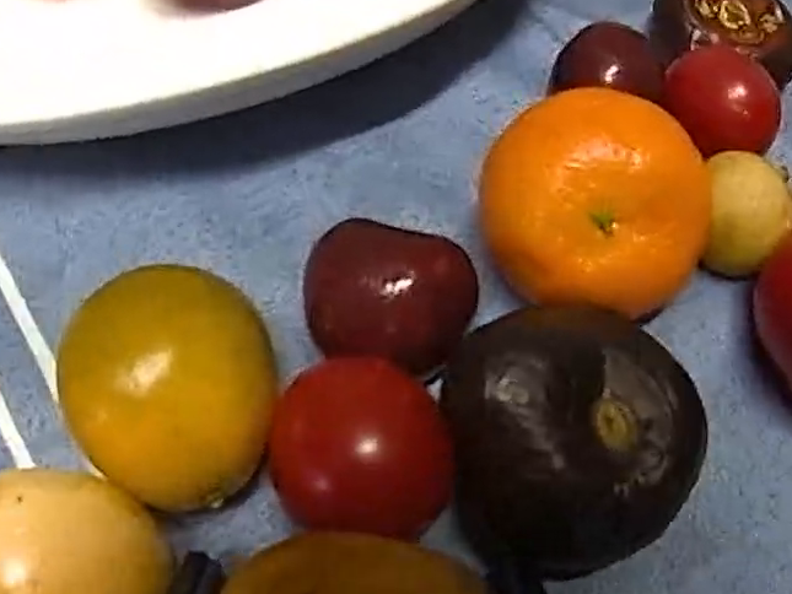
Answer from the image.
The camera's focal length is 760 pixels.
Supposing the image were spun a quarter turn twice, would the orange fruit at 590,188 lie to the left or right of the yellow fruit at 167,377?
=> left
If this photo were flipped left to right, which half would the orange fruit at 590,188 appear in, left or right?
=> left
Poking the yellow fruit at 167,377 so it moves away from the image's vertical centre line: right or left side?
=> right
